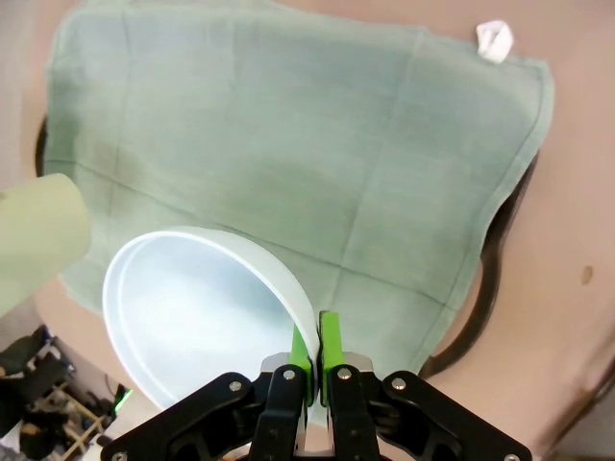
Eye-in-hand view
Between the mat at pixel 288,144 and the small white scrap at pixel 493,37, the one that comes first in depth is the small white scrap.
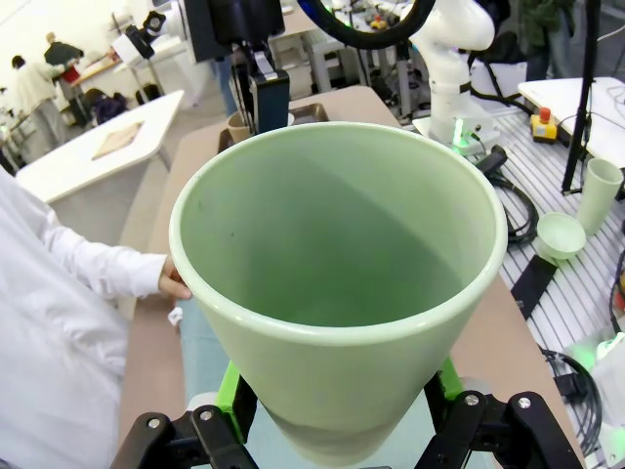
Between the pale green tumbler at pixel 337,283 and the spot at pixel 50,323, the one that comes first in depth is the pale green tumbler at pixel 337,283.
